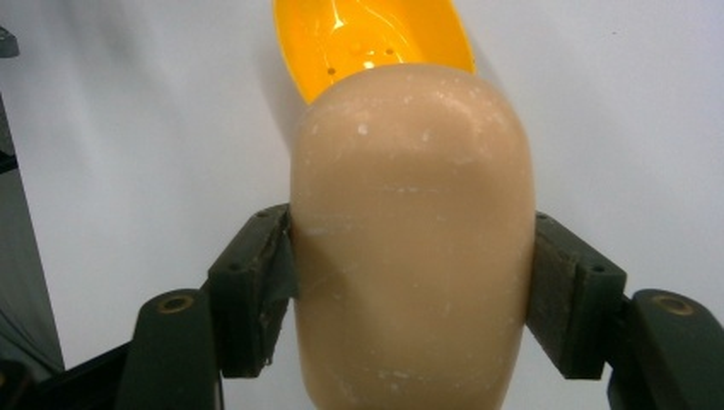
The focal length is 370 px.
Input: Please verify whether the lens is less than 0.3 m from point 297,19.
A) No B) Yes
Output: B
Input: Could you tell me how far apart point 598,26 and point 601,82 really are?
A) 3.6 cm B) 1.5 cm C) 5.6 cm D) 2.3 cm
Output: A
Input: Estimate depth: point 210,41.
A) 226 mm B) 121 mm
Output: A
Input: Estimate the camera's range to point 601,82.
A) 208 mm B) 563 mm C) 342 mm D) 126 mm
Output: A
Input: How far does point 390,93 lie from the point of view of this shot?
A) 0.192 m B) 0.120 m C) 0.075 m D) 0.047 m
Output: C
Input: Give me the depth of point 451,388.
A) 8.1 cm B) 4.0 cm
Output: A
